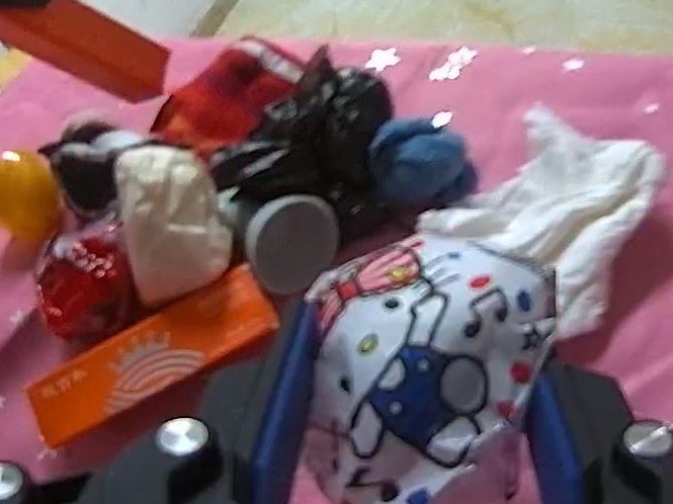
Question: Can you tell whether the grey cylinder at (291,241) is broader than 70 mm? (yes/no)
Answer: No

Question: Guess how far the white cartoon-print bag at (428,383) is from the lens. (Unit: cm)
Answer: ~10 cm

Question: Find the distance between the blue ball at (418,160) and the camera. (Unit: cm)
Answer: ~21 cm

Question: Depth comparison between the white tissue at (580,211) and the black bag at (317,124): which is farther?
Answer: The black bag

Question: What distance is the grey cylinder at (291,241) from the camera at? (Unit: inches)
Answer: ~8 in

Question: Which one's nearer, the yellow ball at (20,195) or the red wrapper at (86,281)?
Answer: The red wrapper

